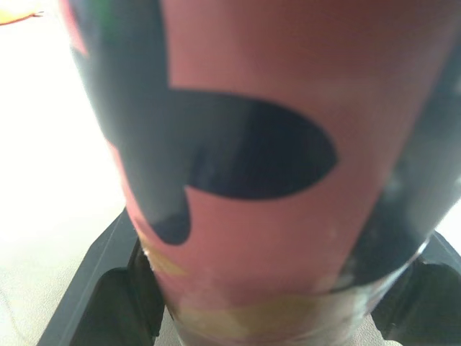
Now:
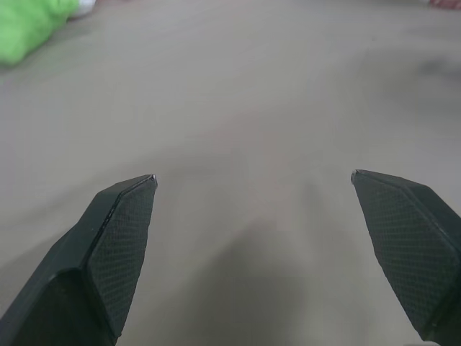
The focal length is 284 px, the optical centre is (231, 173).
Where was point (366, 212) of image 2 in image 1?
on the gripper
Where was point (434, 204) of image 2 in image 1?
on the gripper
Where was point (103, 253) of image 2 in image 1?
on the gripper
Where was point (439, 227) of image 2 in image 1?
on the gripper
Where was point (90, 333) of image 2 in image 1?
on the gripper
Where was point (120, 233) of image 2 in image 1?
on the gripper
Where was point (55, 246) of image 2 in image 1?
on the gripper
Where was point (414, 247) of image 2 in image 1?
on the gripper
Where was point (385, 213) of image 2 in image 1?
on the gripper
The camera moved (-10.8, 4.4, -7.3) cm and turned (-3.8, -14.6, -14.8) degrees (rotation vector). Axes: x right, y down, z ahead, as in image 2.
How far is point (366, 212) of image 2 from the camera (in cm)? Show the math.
Match in image 1: it moves with the camera, so can't triangulate
Estimated depth ≈ 9.4 cm
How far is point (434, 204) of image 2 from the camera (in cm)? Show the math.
Match in image 1: it moves with the camera, so can't triangulate
Estimated depth ≈ 6.8 cm
